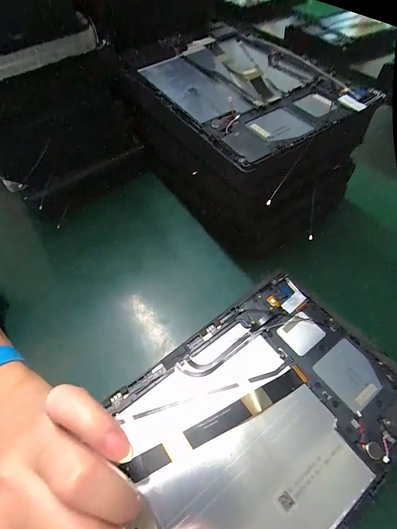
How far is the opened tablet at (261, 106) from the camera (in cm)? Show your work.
Edge pixels: (176, 55), (361, 141)
True size ≈ 19.4 cm
Size in the image = sqrt((361 - 176)^2 + (141 - 55)^2) = 204 px
Focal length ≈ 280 px
Distance from the camera = focal length * true size / size in the image = 280 * 19.4 / 204 = 26.6 cm
